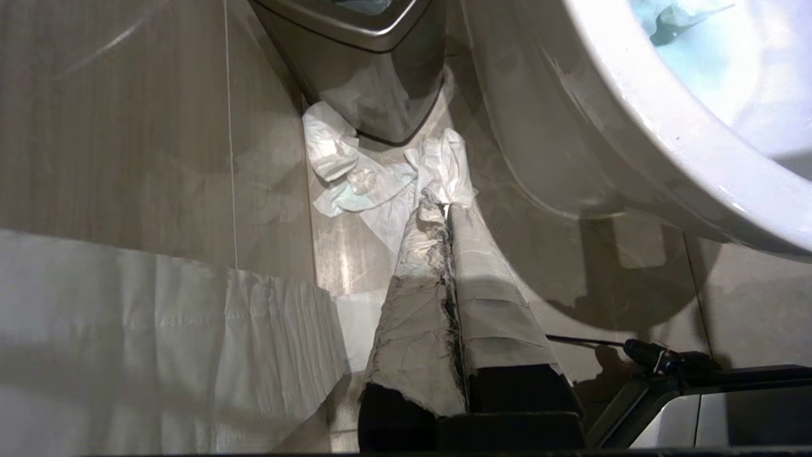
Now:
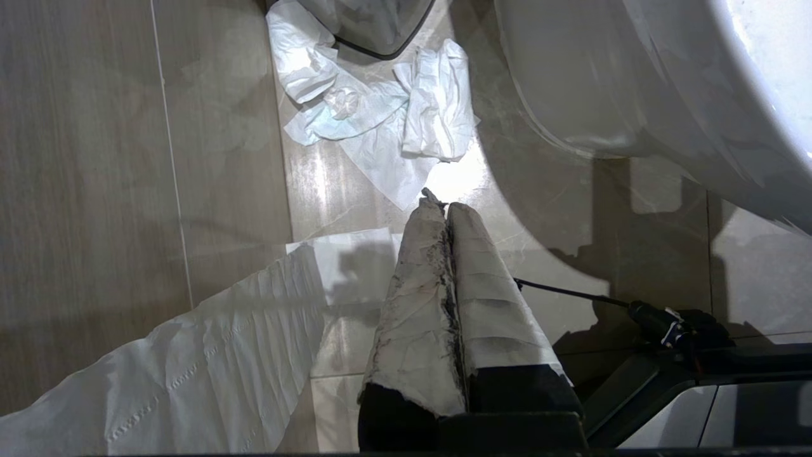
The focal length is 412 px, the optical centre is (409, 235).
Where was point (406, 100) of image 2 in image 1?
[415, 177]
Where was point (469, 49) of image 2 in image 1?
[466, 135]
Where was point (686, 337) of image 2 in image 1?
[675, 364]
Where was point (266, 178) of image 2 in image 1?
[297, 241]
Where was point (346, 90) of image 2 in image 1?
[365, 170]
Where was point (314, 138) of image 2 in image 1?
[338, 211]
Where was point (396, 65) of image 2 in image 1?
[406, 150]
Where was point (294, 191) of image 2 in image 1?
[320, 256]
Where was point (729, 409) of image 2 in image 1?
[719, 414]
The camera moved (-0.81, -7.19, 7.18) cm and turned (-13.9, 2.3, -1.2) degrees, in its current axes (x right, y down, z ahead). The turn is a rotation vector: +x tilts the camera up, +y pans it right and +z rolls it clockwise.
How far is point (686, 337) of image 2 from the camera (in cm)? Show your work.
Same point in image 1: (675, 364)
Lens distortion: small
Without the rotation = (675, 364) rotated by (13.9, -2.3, 1.2) degrees = (639, 263)
Parallax in y = 263 - 337 = -74 px
Pixels from centre = 263 - 235 = 28 px
Depth = (focal length * move down - pixels from centre * move ahead) / parallax = (412 * (-7.19) - 28 * 7.18) / (-74) = (-2962.28 - 201.04) / (-74) = -3163.32 / (-74) = 42.7 cm
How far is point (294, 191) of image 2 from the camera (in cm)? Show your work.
Same point in image 1: (320, 256)
Lens distortion: small
Without the rotation = (320, 256) rotated by (13.9, -2.3, 1.2) degrees = (301, 153)
Parallax in y = 153 - 191 = -38 px
Pixels from centre = 153 - 235 = -82 px
Depth = (focal length * move down - pixels from centre * move ahead) / parallax = (412 * (-7.19) - (-82) * 7.18) / (-38) = (-2962.28 - (-588.76)) / (-38) = -2373.52 / (-38) = 62.5 cm
